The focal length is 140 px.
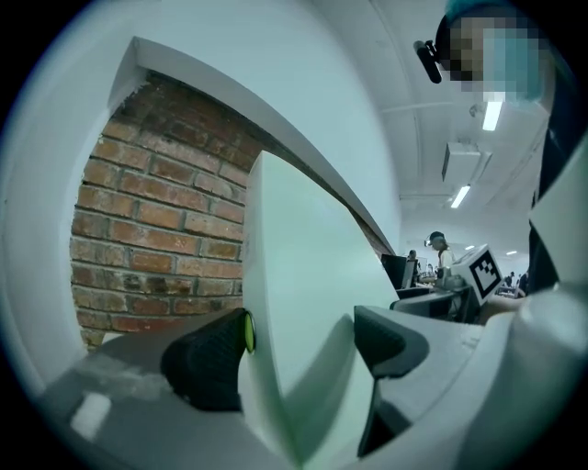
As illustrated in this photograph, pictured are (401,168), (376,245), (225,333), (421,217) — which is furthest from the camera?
(421,217)

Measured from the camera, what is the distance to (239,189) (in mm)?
398

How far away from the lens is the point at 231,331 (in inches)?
2.92

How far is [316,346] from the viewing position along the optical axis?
3.19 inches

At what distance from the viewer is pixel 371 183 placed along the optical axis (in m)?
0.89

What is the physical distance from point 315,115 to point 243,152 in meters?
0.28

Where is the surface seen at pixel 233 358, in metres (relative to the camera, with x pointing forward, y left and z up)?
(0.072, 0.044, -0.083)

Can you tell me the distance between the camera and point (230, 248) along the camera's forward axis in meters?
0.40

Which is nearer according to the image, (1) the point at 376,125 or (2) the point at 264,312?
(2) the point at 264,312

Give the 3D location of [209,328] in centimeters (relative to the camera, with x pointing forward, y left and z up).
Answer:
(6.1, 4.9, -5.0)

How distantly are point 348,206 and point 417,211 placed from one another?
3.27 m

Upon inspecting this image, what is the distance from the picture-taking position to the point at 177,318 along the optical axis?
0.28 metres

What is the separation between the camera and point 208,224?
0.34 meters

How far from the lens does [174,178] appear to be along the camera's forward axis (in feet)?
0.86

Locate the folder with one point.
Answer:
(302, 274)

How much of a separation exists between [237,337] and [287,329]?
3.7cm

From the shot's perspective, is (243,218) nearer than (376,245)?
Yes

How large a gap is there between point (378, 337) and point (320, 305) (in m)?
0.05
